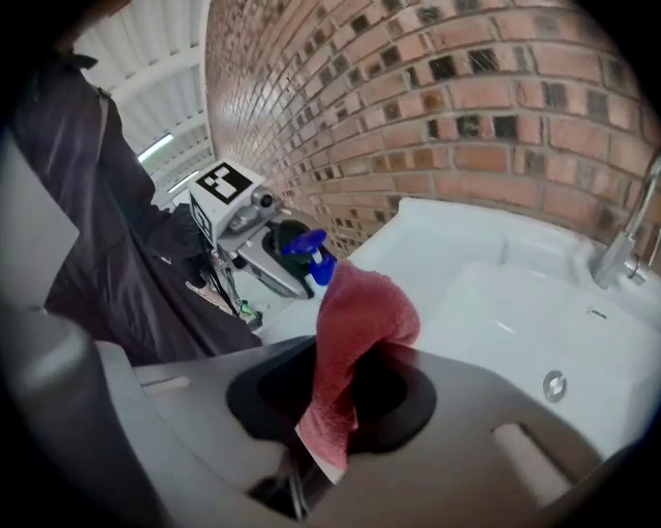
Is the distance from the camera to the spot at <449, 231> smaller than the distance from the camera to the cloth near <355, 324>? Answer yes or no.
No
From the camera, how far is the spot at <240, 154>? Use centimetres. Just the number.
144.5
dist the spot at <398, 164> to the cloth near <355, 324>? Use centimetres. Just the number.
44.5
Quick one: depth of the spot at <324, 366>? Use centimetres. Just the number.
7.3
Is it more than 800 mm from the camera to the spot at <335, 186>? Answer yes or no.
No
